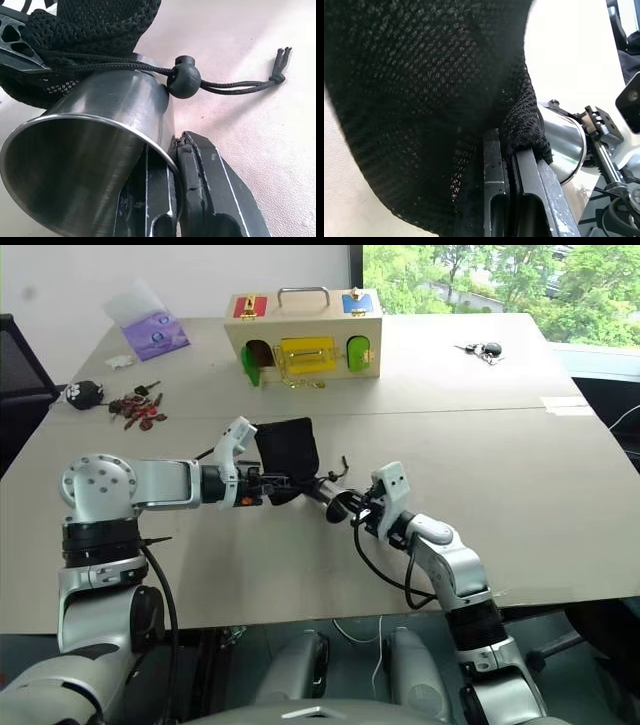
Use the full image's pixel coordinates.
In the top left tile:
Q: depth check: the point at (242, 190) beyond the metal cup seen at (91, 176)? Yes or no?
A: No.
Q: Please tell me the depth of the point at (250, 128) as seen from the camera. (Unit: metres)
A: 0.130 m.
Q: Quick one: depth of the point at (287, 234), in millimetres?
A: 95 mm.
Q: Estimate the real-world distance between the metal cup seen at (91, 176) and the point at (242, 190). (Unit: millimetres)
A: 69 mm.
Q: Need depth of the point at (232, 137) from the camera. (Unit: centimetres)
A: 13.0 cm.
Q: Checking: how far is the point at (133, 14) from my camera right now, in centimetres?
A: 10.7 cm.
